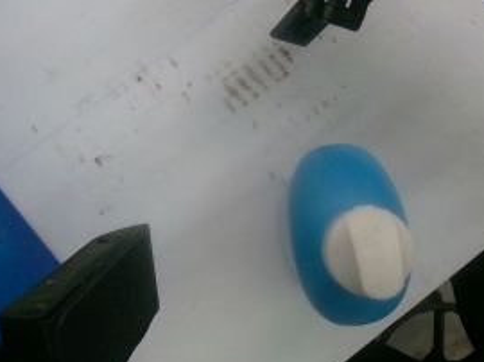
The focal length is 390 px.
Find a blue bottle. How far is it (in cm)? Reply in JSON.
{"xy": [350, 233], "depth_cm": 13.8}
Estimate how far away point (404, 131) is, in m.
0.340
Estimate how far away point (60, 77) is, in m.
0.322
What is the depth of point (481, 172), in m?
0.345
